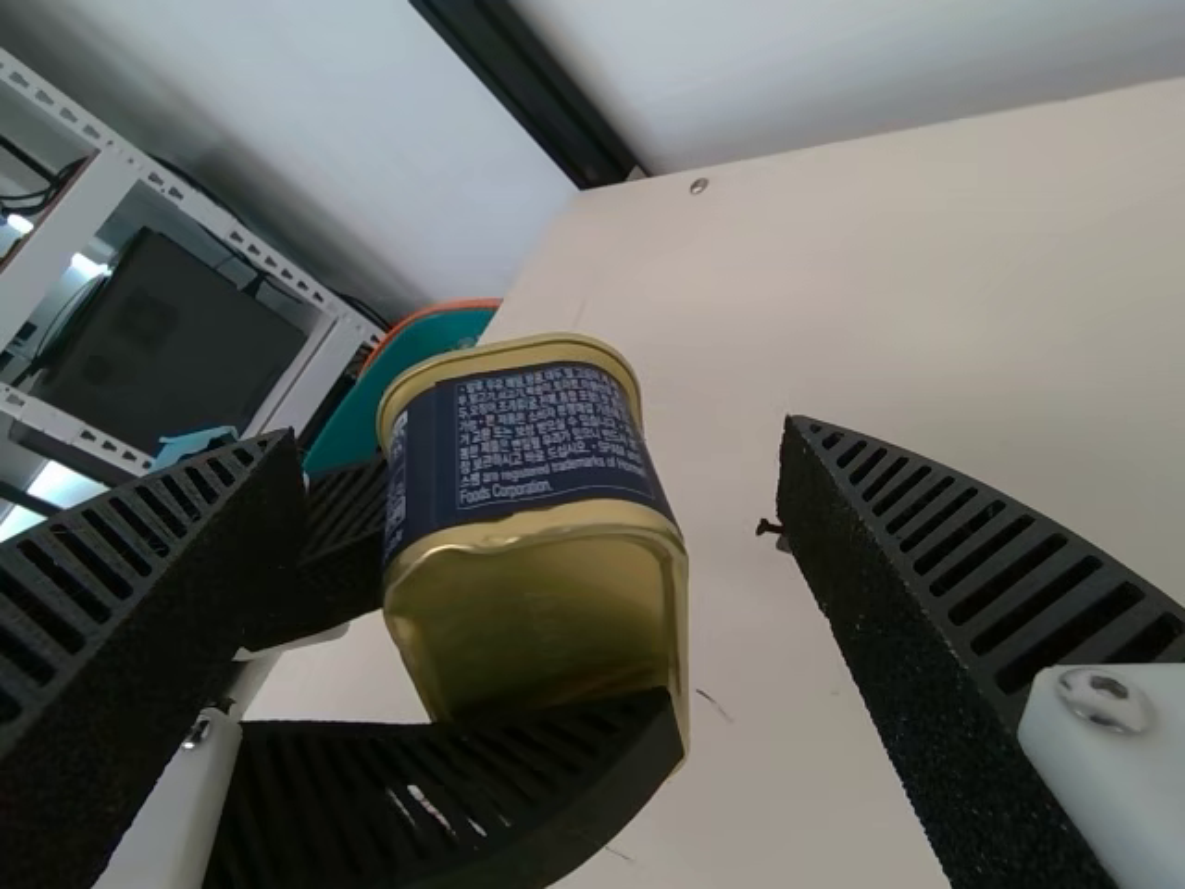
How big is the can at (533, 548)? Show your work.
Physical size ≈ 7.2 cm
Edges: (527, 340), (538, 707)
Apparent size = √((538 - 527)² + (707 - 340)²) = 367 px
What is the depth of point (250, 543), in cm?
10.2
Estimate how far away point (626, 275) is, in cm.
51.0
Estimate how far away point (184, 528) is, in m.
0.09
